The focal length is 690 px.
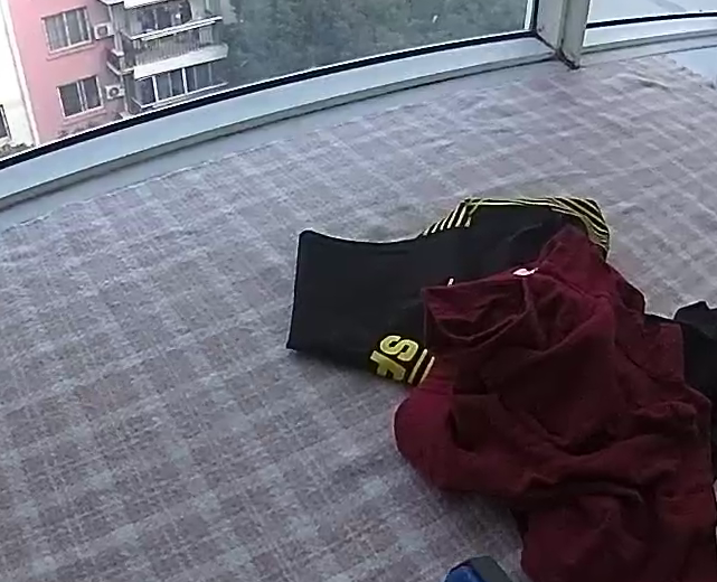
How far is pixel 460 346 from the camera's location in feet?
1.276

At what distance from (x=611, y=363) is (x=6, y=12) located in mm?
528

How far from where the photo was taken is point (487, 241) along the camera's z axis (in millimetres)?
519

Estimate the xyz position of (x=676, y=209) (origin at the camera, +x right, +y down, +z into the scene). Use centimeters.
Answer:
(32.9, -8.6, 64.7)

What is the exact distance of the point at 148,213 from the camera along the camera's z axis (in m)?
0.563

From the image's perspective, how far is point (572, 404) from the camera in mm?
370

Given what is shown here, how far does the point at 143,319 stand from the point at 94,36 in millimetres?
282

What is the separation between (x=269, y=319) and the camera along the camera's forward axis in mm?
478

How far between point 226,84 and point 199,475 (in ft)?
1.435

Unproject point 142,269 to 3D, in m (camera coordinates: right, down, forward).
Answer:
(-0.164, -0.018, 0.508)

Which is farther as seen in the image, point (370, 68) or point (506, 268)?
point (370, 68)

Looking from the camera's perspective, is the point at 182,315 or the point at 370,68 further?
the point at 370,68

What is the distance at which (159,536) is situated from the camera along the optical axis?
1.130ft

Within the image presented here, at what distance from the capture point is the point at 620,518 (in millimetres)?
349

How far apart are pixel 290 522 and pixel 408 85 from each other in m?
0.549

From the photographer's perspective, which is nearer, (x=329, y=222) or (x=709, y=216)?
(x=329, y=222)

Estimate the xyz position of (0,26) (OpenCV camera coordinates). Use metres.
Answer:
(-0.289, -0.237, 0.501)

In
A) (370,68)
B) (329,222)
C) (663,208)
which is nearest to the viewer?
(329,222)

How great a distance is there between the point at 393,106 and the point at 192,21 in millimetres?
234

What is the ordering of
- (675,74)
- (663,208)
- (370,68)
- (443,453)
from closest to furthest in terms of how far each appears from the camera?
(443,453), (663,208), (370,68), (675,74)

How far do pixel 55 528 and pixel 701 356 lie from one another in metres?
0.423

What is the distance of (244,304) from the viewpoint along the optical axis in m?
0.487

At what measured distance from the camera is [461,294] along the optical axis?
41.0 cm
